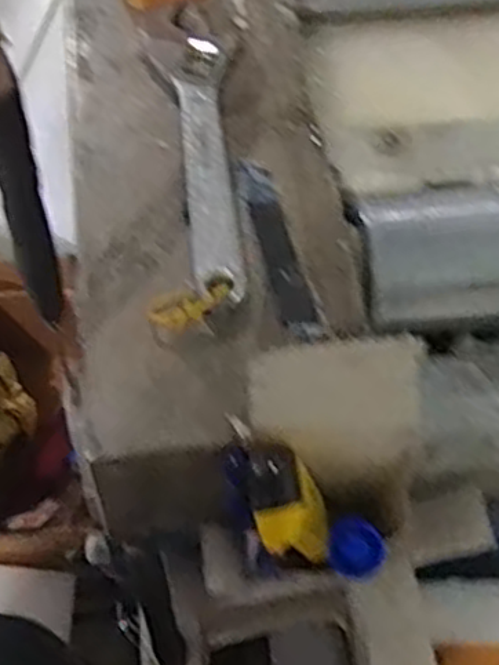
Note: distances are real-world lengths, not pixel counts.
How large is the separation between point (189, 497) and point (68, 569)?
0.377 m

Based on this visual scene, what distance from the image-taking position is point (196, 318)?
1.278 feet

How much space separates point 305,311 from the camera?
402mm

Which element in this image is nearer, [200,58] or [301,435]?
[301,435]

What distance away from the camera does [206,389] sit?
1.255ft

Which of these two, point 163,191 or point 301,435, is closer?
point 301,435

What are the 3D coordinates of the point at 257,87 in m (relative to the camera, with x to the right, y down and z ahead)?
(0.004, -0.130, 0.466)

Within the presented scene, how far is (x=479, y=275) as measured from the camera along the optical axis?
0.445m

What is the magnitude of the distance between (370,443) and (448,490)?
0.114 metres

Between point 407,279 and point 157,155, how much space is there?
5.46 inches

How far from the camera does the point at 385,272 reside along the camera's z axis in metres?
0.437

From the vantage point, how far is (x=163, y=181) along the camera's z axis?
43.3 cm

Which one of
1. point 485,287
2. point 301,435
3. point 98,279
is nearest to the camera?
point 301,435

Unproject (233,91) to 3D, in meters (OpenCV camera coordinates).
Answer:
(-0.009, -0.126, 0.459)

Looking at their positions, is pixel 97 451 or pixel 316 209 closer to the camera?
pixel 97 451

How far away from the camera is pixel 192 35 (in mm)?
465

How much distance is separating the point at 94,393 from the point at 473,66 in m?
0.326

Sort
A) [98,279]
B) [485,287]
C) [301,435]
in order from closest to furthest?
1. [301,435]
2. [98,279]
3. [485,287]

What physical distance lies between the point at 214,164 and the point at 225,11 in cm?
11.2

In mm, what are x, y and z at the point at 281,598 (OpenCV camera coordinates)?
(17, 142, 480)

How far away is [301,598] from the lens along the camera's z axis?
482 millimetres

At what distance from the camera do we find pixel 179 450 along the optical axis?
1.224ft
